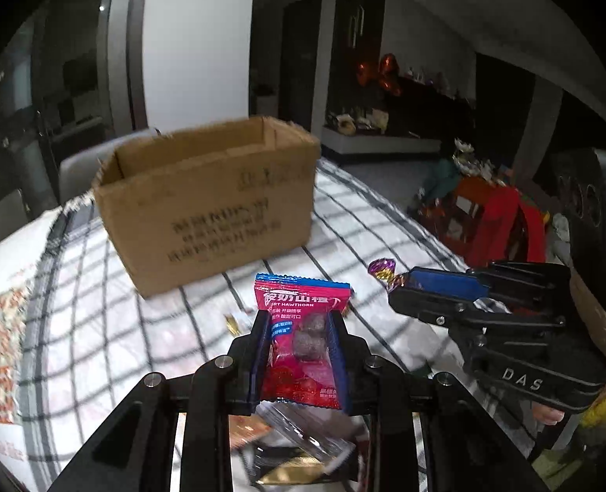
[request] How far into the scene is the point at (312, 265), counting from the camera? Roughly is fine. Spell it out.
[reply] thirty-one centimetres
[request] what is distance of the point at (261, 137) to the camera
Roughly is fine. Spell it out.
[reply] thirty-four centimetres
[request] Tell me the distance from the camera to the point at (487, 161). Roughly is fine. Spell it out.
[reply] one hundred ninety-three centimetres
